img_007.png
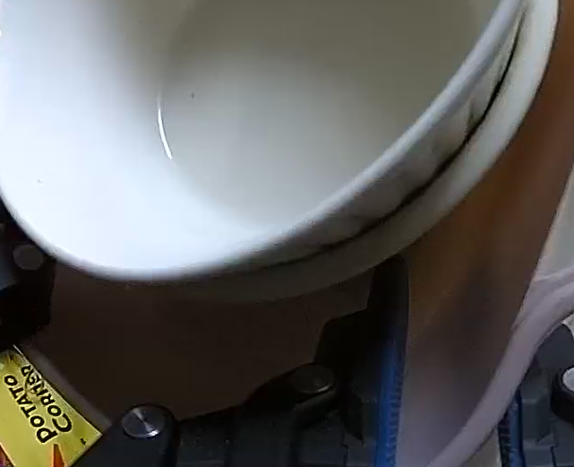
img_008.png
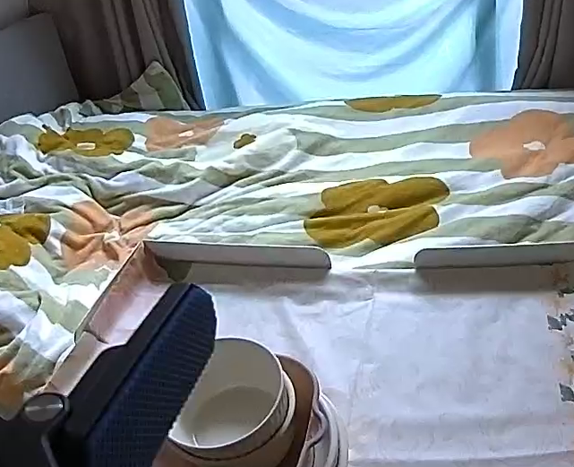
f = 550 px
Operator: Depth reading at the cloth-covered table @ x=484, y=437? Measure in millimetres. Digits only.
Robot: 443
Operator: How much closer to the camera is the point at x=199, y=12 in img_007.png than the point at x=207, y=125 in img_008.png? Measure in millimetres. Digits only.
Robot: 1419
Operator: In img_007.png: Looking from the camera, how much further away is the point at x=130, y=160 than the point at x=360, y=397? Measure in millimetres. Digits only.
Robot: 49
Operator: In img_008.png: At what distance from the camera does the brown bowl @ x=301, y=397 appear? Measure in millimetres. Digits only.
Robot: 437
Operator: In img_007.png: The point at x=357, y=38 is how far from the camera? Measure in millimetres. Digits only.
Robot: 122
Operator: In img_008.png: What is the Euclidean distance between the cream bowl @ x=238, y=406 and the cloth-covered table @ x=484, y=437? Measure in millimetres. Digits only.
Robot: 213
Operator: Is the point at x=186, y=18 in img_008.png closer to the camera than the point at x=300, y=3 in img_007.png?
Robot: no
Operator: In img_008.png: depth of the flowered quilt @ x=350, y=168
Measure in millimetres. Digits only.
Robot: 1259
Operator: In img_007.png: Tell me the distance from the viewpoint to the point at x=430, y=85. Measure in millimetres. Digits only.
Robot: 111
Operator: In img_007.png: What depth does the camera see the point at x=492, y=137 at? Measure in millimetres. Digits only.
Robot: 83
